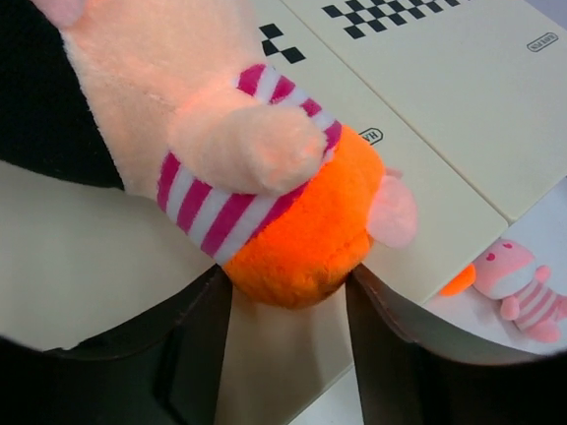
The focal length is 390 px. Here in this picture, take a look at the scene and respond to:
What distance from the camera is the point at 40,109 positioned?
0.365ft

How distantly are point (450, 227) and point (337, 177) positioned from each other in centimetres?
11.6

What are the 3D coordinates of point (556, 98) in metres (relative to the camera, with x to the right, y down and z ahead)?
(0.206, -0.086, 0.288)

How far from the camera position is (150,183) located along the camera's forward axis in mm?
122

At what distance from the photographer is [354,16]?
29.1 cm

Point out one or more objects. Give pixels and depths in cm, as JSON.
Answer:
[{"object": "top board", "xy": [476, 94], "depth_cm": 27.0}]

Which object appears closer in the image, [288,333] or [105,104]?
[105,104]

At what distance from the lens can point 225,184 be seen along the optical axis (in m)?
0.106

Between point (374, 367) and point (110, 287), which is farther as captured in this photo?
point (110, 287)

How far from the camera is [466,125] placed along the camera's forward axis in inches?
9.86

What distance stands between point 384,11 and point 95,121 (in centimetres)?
27.0

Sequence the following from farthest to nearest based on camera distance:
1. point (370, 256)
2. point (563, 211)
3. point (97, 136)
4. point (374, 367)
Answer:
point (563, 211) → point (370, 256) → point (97, 136) → point (374, 367)

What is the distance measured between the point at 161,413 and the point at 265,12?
0.876ft

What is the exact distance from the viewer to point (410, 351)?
6.6 centimetres

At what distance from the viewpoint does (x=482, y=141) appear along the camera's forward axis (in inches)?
9.65

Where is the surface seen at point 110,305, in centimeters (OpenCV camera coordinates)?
(-6.7, 3.6, 14.8)

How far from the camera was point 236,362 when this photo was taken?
145mm

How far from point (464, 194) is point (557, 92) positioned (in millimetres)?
154
